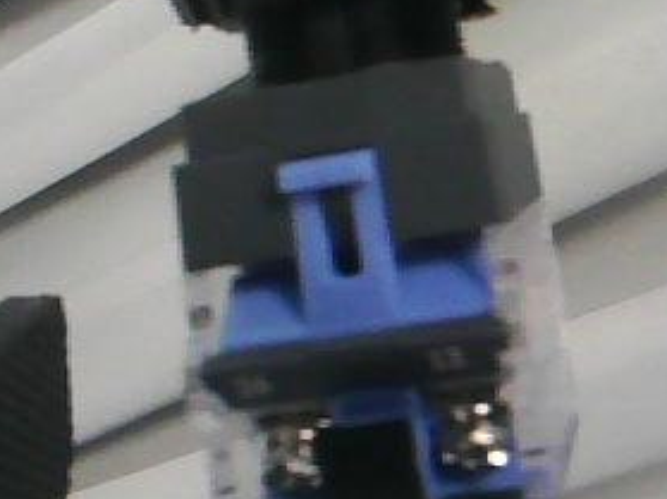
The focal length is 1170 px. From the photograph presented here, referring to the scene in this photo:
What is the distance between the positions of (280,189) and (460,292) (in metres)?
0.016

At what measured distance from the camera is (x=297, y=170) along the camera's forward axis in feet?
0.291

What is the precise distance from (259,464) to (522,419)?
20mm

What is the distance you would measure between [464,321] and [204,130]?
0.026m

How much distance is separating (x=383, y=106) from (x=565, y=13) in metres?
0.402

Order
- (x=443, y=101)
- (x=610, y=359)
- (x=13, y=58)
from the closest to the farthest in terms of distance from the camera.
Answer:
(x=443, y=101) < (x=610, y=359) < (x=13, y=58)

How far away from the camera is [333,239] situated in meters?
0.090

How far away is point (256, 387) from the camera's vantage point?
3.50 inches

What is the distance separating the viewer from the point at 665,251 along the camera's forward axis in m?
0.478

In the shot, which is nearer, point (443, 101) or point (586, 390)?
point (443, 101)

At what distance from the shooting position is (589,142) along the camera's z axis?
449 mm

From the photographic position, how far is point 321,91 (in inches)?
3.59

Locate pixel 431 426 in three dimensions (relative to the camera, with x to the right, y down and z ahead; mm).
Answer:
(7, 13, 91)

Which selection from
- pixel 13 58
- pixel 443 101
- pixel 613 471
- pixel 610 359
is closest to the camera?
pixel 443 101

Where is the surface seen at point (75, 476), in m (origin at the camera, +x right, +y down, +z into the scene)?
(-0.121, 0.105, 0.593)

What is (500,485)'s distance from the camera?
0.296 feet

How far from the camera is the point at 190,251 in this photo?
0.303 feet

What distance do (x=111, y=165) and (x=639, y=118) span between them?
10.81 inches

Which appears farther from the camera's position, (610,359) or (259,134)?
(610,359)

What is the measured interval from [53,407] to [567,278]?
1.295 feet

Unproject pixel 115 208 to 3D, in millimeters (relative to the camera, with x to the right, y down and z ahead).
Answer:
(-105, -21, 589)

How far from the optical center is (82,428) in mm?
572
